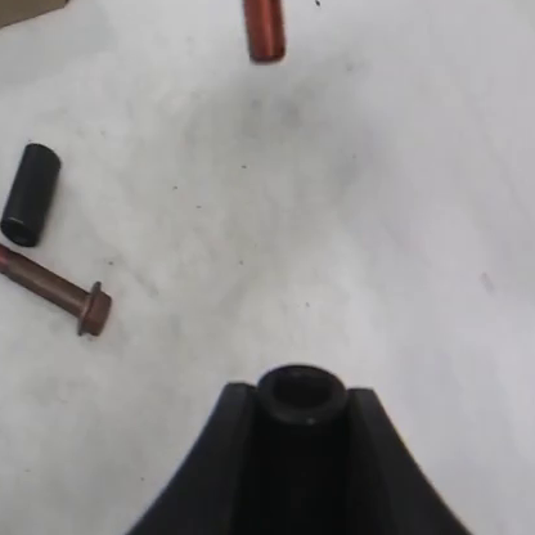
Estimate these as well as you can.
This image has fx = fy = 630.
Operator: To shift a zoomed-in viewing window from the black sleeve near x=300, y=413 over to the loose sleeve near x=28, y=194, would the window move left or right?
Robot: left
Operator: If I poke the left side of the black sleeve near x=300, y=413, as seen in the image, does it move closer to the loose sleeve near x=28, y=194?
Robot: no
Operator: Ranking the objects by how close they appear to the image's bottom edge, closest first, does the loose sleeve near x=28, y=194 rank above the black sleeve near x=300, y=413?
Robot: no
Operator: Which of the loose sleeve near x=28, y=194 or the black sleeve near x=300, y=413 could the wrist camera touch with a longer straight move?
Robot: the loose sleeve
